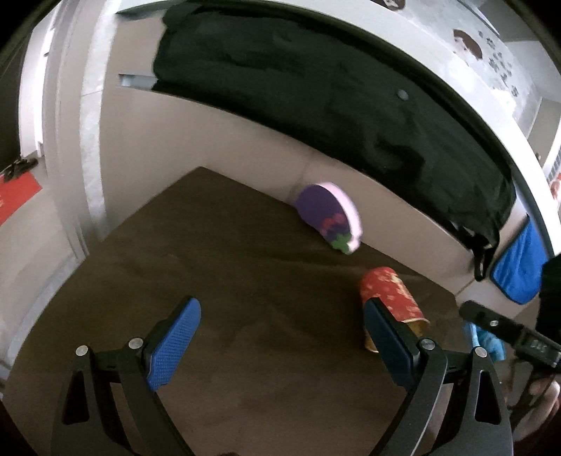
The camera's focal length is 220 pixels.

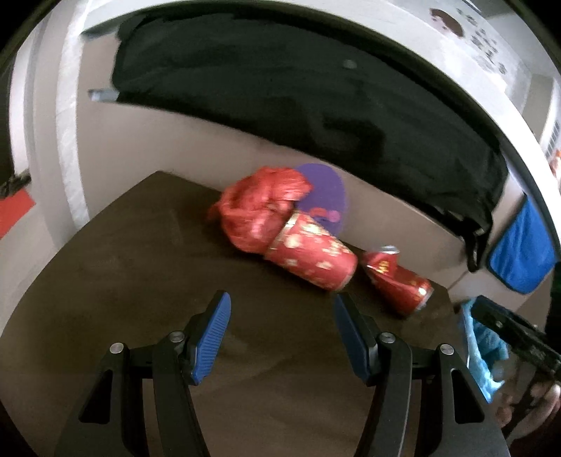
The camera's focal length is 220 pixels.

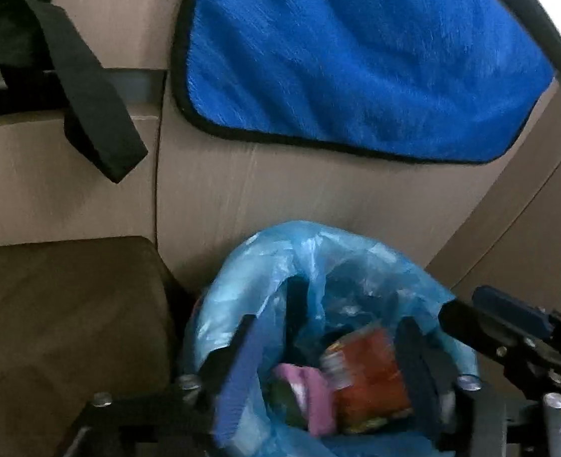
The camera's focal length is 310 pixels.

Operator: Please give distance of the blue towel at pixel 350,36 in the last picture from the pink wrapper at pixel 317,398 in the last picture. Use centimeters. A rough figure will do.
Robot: 23
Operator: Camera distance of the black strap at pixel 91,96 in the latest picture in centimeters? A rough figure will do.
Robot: 12
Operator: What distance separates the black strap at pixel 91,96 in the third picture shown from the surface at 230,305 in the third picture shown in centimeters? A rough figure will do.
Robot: 15
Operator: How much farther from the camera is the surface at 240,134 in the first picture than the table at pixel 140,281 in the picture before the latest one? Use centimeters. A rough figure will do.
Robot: 13
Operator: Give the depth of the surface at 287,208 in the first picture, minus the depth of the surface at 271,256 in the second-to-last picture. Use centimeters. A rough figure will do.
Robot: 12
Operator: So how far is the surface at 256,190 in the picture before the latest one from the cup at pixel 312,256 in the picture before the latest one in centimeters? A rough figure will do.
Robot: 9
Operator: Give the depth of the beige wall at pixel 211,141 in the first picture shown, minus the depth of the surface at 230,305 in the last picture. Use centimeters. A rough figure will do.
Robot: 12
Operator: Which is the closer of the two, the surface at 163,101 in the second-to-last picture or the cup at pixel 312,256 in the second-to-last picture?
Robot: cup at pixel 312,256 in the second-to-last picture
